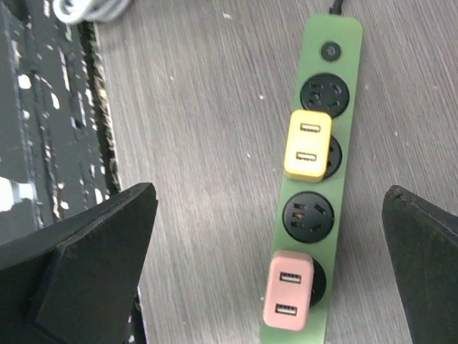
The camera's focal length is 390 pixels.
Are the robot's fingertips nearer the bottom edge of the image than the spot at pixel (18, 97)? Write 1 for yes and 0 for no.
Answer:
1
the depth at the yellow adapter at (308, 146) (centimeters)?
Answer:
~23.9 cm
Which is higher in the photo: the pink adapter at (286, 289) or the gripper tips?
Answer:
the gripper tips
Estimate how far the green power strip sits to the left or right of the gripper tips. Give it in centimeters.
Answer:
4.7 cm right
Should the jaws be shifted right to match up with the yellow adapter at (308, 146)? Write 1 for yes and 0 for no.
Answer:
1
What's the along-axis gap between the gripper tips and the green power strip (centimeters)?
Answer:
~14.4 cm
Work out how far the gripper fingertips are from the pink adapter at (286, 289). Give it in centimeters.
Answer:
~10.1 cm
